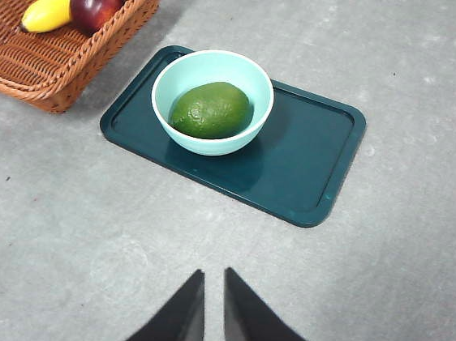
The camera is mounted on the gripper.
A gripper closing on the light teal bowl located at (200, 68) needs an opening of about 12 cm.
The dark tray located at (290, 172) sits 38 cm from the camera.
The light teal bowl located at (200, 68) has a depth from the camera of 39 cm.
